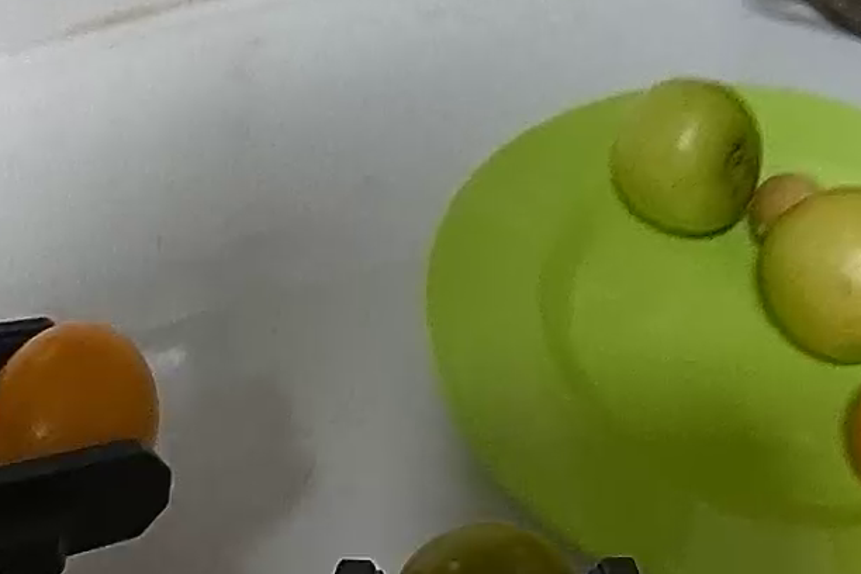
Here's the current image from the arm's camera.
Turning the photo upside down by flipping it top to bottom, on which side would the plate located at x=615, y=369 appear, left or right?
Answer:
Right
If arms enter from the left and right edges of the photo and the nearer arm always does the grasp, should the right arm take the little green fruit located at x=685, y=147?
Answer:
Yes
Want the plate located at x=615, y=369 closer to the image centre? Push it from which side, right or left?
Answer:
Right
